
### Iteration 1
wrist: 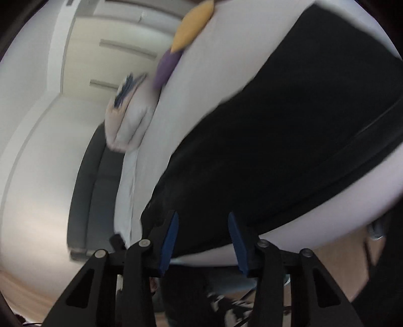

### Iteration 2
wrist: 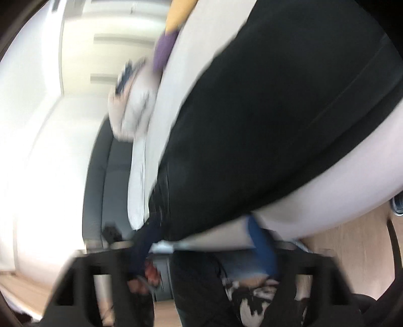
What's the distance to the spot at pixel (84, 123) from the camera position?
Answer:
1.89 metres
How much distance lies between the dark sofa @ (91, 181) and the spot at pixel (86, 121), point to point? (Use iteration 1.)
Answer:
1.31 metres
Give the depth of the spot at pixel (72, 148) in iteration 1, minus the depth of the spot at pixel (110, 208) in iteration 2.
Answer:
0.29 metres
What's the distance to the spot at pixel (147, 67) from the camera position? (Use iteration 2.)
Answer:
1.03 metres
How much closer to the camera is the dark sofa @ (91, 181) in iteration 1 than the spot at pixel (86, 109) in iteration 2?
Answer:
0.60 metres
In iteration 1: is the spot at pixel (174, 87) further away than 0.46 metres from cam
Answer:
yep
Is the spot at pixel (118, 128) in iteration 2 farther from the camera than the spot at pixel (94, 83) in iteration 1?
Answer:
nope
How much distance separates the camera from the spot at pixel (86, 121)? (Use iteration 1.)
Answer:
2.00 metres
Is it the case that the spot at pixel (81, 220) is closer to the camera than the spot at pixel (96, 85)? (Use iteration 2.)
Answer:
yep
